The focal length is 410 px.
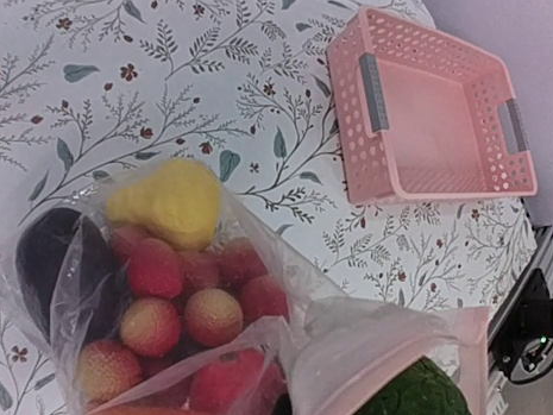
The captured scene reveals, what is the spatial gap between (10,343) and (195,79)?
0.281m

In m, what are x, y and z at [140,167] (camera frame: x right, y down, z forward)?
(-0.114, -0.034, 0.326)

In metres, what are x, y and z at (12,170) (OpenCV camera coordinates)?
(-0.210, -0.028, 0.276)

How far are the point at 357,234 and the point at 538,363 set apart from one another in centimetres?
44.5

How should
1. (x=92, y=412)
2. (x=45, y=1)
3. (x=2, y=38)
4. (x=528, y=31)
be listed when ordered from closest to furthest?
(x=92, y=412) < (x=2, y=38) < (x=45, y=1) < (x=528, y=31)

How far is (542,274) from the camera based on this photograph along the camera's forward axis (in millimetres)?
587

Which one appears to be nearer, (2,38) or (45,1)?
(2,38)

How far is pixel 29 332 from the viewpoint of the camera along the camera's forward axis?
26.0cm

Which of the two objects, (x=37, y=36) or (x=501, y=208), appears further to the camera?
(x=501, y=208)

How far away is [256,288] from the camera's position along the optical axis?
252mm

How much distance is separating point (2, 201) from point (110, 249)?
0.109 metres

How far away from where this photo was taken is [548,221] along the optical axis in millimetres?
659

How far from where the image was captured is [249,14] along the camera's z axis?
40.9 cm

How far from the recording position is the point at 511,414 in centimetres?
50.4

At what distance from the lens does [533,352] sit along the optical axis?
0.548m

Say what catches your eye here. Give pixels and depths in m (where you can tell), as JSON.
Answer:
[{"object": "dark eggplant", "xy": [54, 262], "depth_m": 0.249}, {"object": "pinkish zipper strip", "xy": [379, 369]}]

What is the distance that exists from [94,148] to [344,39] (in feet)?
0.919

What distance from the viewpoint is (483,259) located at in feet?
1.709
